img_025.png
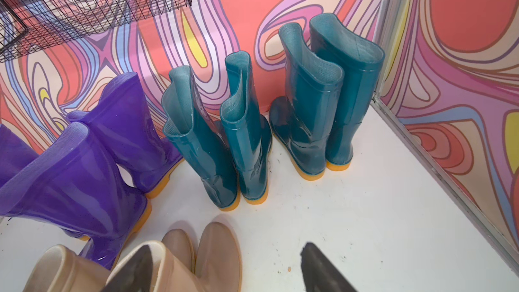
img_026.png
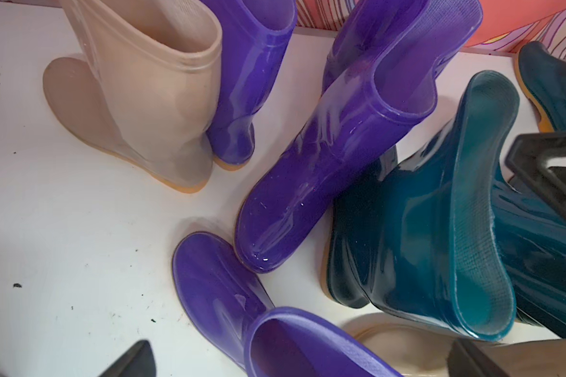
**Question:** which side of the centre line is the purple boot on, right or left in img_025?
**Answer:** Left

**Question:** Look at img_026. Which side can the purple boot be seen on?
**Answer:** Right

